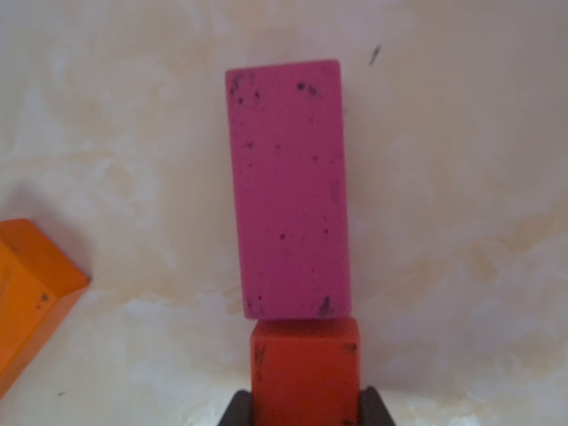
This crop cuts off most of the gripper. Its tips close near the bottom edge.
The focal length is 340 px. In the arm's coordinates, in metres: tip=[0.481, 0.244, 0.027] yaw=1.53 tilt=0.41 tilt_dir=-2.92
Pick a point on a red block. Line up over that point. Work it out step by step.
Red block: at (306, 373)
Where the gripper would land: (300, 409)
Offset right in the image ≈ 0.002 m
Offset up in the image ≈ 0.014 m
Image right, in the arm's axes = (cos(yaw), sin(yaw)) = (cos(1.53), sin(1.53)) = (0.041, 0.999)
Image up, in the arm's axes = (-sin(yaw), cos(yaw)) = (-0.999, 0.041)
Move = offset right × image right + offset up × image up = 0.002 × (0.041, 0.999) + 0.014 × (-0.999, 0.041) = (-0.014, 0.003) m
Target = tip + move = (0.481, 0.244) + (-0.014, 0.003) = (0.467, 0.247) m
Length of the move = √((-0.014)² + 0.003²) = 0.014 m
Lined up to begin with (within 0.02 m)? 0.014 < 0.02, so yes
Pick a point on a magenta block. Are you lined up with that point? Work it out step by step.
Magenta block: at (289, 185)
Where the gripper would land: (300, 409)
Offset right in the image ≈ -0.002 m
Offset up in the image ≈ 0.058 m
Image right, in the arm's axes = (cos(yaw), sin(yaw)) = (cos(1.53), sin(1.53)) = (0.041, 0.999)
Image up, in the arm's axes = (-sin(yaw), cos(yaw)) = (-0.999, 0.041)
Move = offset right × image right + offset up × image up = -0.002 × (0.041, 0.999) + 0.058 × (-0.999, 0.041) = (-0.058, 0.000) m
Target = tip + move = (0.481, 0.244) + (-0.058, 0.000) = (0.423, 0.244) m
Length of the move = √((-0.058)² + 0.000²) = 0.058 m
Lined up (within 0.02 m)? 0.058 ≥ 0.02, so no
